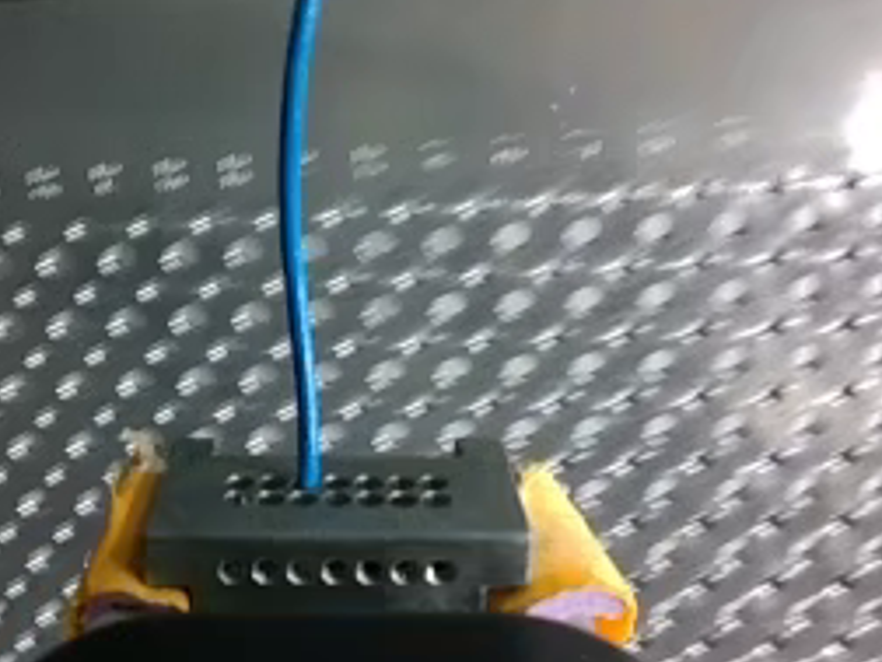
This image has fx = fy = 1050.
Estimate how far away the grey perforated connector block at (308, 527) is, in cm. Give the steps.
Actual span ≈ 4.0 cm
Opposite edges: (148, 527), (526, 527)
Span in pixels = 526 − 148 = 378 px
Distance = focal length × actual span / span in pixels = 1050 × 4.0 / 378 = 11.1 cm
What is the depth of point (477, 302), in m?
0.31
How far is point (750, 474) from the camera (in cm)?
31.2
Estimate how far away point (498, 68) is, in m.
0.29
